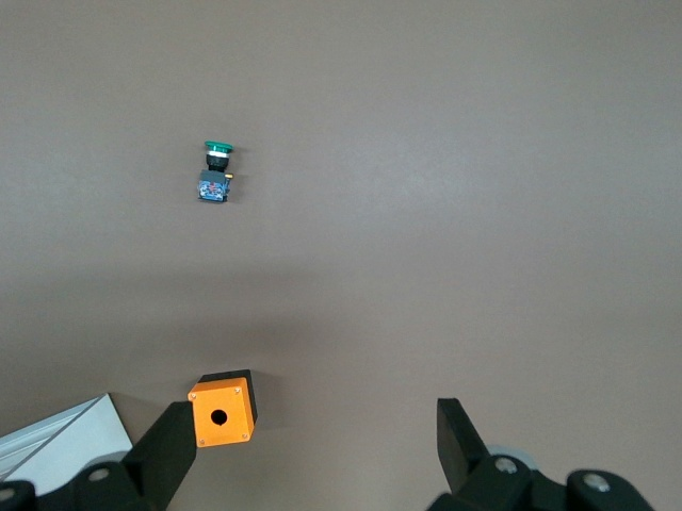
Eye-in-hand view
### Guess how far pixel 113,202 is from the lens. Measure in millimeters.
About 577 mm.

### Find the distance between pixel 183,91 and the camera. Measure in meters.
Somewhere near 0.561 m.

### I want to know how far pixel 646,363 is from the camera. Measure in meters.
0.614 m or so.

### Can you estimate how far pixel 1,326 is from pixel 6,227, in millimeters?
The distance is about 145 mm.

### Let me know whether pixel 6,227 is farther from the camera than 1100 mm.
No.

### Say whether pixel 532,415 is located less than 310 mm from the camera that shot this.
No.

